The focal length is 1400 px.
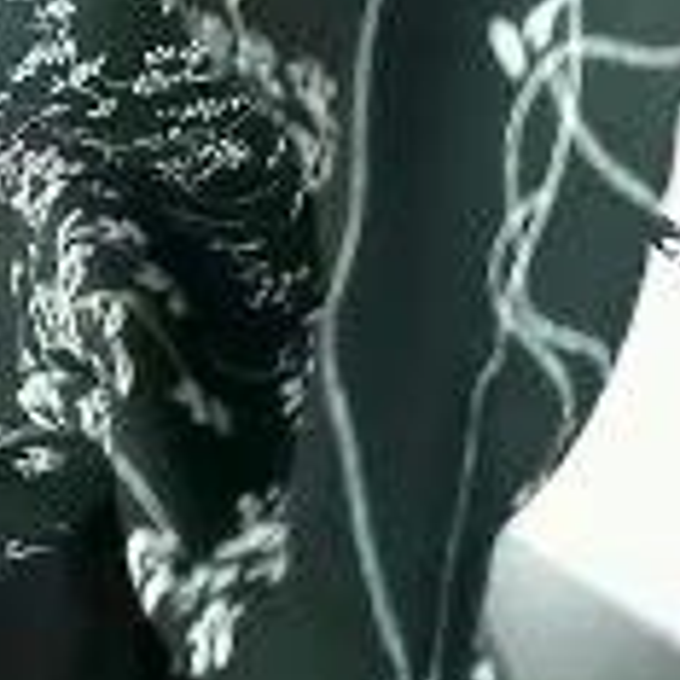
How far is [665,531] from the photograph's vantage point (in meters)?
0.35

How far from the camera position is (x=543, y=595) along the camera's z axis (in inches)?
13.56

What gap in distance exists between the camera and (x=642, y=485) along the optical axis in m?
0.35

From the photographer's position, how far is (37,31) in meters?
0.32

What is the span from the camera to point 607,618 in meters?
0.35

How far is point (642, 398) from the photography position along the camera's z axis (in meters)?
0.35

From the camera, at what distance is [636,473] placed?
1.149 ft
